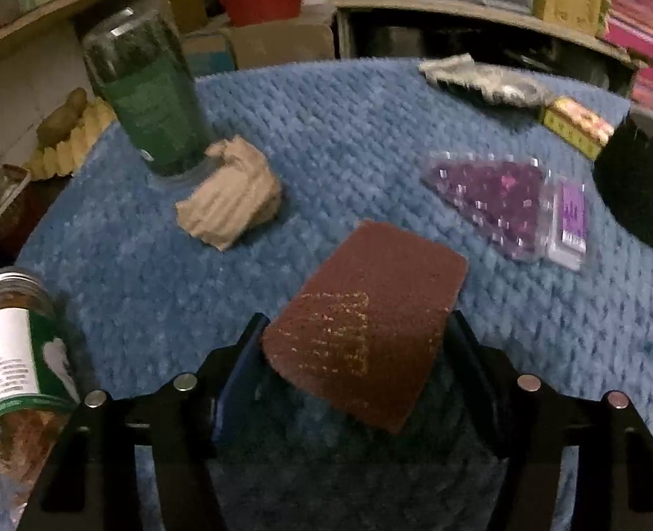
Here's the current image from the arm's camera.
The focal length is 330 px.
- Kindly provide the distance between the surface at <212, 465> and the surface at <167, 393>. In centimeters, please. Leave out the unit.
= 6.1
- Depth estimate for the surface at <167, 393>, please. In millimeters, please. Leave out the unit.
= 70
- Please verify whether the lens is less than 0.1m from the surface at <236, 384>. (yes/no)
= yes
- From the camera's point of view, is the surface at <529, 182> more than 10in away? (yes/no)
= no
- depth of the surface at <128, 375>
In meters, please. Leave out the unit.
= 0.131
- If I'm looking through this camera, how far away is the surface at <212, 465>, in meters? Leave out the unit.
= 0.108
